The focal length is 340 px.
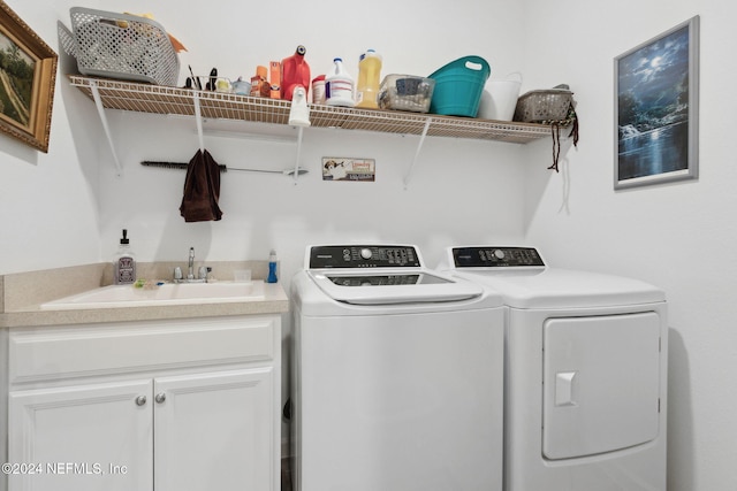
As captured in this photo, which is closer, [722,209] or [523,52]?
[722,209]

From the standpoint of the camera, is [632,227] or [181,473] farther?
[632,227]

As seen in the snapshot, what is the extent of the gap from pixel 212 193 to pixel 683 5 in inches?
86.1

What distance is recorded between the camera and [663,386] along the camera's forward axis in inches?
51.9

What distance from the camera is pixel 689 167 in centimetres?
133

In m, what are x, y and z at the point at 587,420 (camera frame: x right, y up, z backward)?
(0.80, -0.64, -1.23)

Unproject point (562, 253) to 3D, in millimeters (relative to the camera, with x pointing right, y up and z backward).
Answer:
(1133, -47, -1969)

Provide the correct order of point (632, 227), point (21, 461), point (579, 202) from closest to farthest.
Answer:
point (21, 461) < point (632, 227) < point (579, 202)

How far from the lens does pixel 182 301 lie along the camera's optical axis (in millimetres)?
1181

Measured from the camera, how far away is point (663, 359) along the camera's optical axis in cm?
131

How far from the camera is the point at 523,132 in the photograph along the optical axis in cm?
193

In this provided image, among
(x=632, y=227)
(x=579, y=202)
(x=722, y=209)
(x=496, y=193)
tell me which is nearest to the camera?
(x=722, y=209)

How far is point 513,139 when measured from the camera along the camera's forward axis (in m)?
2.18

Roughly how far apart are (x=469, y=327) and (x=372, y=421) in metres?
0.46

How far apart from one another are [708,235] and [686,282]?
20 cm

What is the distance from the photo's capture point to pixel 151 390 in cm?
115

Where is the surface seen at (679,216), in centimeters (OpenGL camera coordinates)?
(127, 12, -138)

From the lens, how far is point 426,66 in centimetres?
212

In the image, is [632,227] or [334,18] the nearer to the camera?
[632,227]

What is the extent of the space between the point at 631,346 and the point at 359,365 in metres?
1.03

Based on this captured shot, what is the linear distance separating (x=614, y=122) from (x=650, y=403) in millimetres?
1260

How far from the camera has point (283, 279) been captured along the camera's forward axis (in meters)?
1.91

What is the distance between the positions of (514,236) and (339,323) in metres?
1.64
